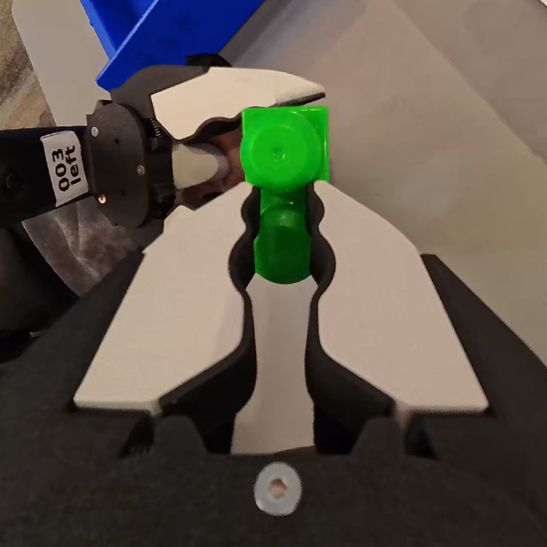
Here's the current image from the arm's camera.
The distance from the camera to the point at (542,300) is 265 mm.
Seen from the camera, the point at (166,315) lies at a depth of 80 mm.
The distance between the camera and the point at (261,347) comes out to 387 mm.
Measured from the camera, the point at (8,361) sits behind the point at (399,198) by 163 mm.
